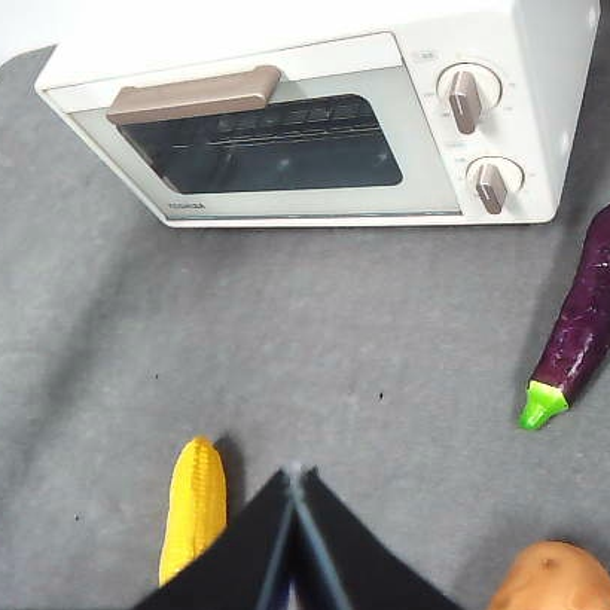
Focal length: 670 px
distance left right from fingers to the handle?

3.4 centimetres left.

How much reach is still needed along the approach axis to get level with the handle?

33.0 centimetres.

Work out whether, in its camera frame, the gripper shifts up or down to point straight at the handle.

Up.

